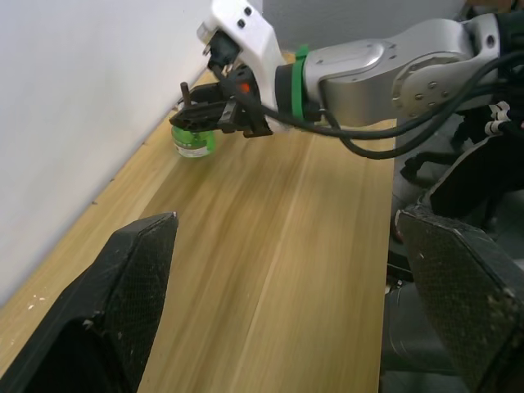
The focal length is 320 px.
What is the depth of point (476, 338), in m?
0.065
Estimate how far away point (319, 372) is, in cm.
22.9
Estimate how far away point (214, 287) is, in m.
0.269
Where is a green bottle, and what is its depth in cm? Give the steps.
Location: (193, 145)
Endpoints: (174, 141), (214, 146)
Size in the image = sqrt((214 - 174)^2 + (146 - 141)^2) = 40 px
Actual size ≈ 4.5 cm
Distance = focal length * actual size / size in the image = 320 * 4.5 / 40 = 36.0 cm
